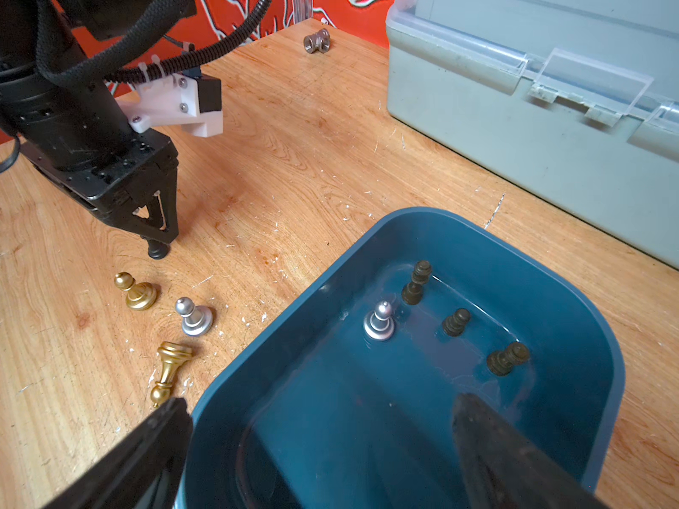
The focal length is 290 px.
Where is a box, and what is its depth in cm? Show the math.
Position in the image: (582, 317)
Edge pixels: (237, 358), (622, 358)
Size in pixels = 622 − 237 = 385 px
True size ≈ 22.2 cm
Depth = focal length × true size / size in pixels = 290 × 22.2 / 385 = 16.7 cm
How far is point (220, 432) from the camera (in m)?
0.175
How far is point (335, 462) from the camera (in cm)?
19.2
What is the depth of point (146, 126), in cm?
21.0
